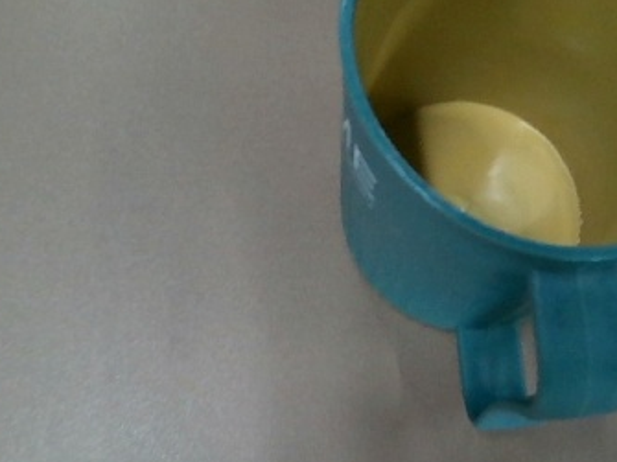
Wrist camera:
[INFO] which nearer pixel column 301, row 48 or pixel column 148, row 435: pixel column 148, row 435
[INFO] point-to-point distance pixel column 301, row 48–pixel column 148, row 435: 13 centimeters
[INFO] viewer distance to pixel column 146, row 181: 22 centimeters
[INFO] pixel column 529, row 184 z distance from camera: 21 centimeters
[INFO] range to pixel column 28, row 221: 22 centimeters
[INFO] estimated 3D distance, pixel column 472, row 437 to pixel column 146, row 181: 12 centimeters
